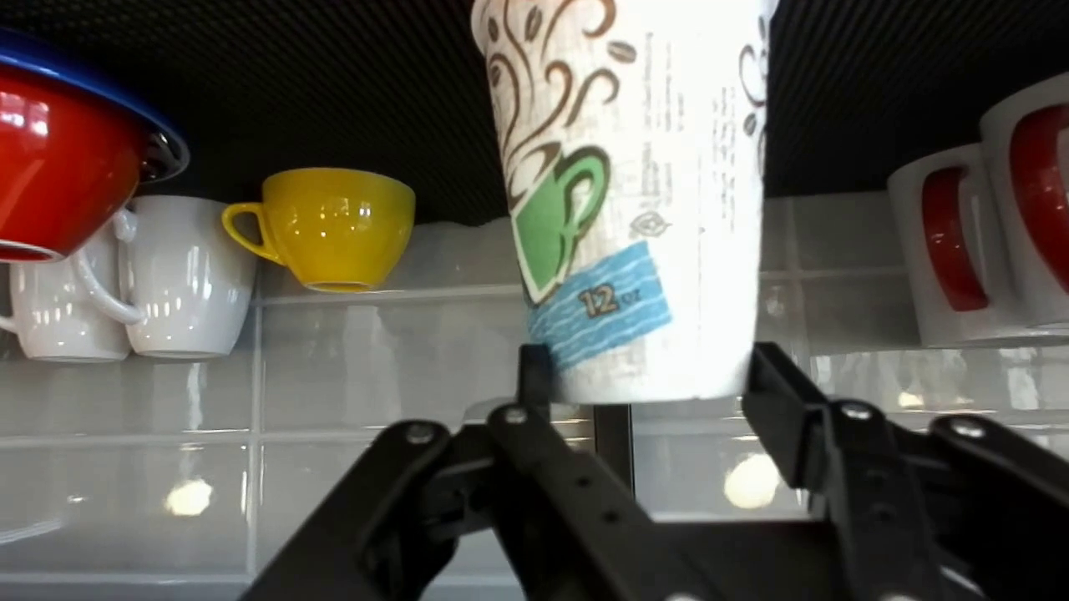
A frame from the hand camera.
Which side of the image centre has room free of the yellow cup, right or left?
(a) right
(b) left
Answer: (a)
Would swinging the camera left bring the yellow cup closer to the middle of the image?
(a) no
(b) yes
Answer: (b)
